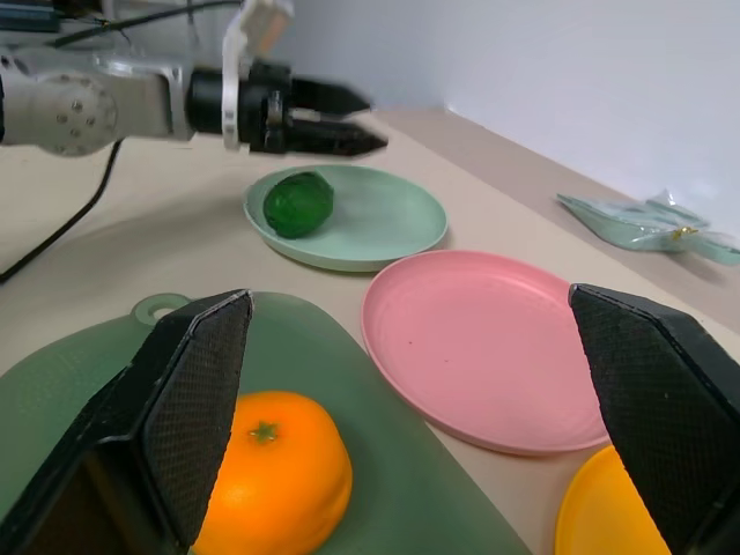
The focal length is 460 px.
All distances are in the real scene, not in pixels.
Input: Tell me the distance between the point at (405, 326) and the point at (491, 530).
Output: 14.8 centimeters
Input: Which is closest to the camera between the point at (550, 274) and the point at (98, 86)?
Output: the point at (98, 86)
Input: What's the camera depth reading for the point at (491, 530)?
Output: 22.3 centimeters
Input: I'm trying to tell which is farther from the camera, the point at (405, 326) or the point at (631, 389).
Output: the point at (405, 326)
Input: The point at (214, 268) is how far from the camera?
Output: 37.2 centimeters
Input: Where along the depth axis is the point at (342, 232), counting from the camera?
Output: 44.4 centimeters
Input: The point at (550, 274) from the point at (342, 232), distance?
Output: 19.2 centimeters
